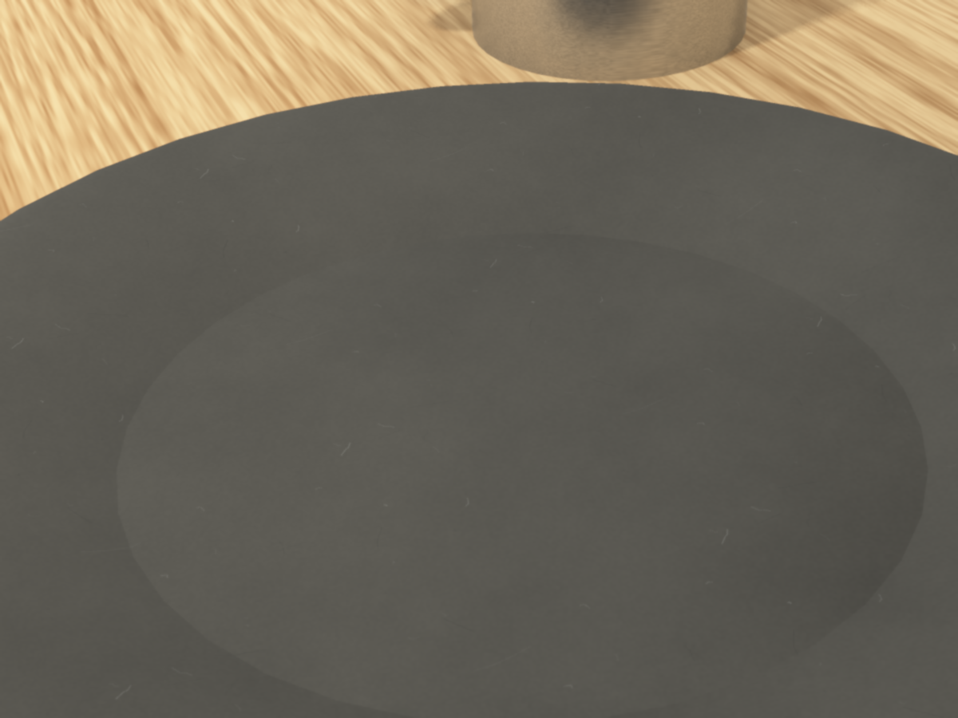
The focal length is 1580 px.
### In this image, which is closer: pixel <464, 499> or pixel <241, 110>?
pixel <464, 499>

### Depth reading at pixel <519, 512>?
10.5 inches

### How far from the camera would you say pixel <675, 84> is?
16.5 inches

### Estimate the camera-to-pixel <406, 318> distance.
12.6 inches

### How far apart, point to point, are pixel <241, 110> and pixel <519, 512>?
7.4 inches

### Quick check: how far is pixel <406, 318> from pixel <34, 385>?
2.9 inches

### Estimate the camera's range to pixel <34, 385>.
11.6 inches

